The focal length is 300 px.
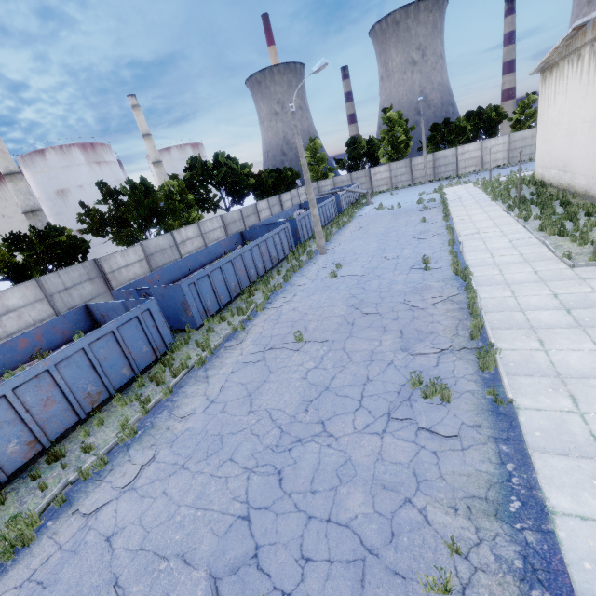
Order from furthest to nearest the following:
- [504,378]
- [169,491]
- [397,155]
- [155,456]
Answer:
[397,155], [155,456], [504,378], [169,491]

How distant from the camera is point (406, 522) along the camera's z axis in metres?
4.52

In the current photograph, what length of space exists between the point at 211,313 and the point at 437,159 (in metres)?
41.0

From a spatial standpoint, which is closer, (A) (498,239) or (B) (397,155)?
(A) (498,239)

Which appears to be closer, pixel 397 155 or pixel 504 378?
pixel 504 378

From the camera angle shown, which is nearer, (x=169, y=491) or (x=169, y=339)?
(x=169, y=491)

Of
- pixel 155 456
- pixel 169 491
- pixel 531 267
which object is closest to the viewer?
pixel 169 491

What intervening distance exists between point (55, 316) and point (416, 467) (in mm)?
16579

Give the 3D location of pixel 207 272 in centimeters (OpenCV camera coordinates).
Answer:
(-420, -119, 1380)

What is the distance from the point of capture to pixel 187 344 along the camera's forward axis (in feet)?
40.1

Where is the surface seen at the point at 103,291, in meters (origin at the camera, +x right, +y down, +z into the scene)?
(-10.71, -0.33, 16.44)

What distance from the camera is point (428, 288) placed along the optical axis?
11.6 m

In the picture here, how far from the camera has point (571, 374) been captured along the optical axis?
6285 millimetres

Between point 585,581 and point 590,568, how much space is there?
19cm

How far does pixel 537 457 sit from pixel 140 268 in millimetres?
19705

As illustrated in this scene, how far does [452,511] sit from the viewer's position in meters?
4.51

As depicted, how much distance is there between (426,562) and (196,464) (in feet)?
15.2

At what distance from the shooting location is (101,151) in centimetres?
4688

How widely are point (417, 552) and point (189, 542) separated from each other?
12.0 ft

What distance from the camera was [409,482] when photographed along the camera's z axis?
505 centimetres

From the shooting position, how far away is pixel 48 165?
42.9 m

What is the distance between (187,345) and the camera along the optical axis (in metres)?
12.1

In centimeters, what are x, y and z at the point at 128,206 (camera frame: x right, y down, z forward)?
(-1344, -725, 2356)
